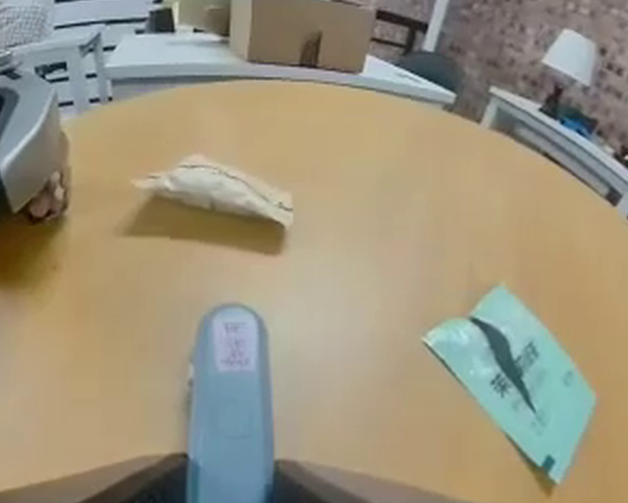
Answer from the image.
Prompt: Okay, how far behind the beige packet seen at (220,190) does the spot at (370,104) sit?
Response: 0.345 m

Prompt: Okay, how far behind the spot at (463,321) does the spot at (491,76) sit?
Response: 1.954 m

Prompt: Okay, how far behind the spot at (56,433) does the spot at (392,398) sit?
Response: 0.058 m

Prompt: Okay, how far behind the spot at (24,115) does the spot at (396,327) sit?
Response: 0.075 m

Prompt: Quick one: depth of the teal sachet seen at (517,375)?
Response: 0.157 m

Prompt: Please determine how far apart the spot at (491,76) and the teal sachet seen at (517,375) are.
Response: 2.633 m

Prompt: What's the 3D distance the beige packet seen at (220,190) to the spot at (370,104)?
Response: 0.428 m

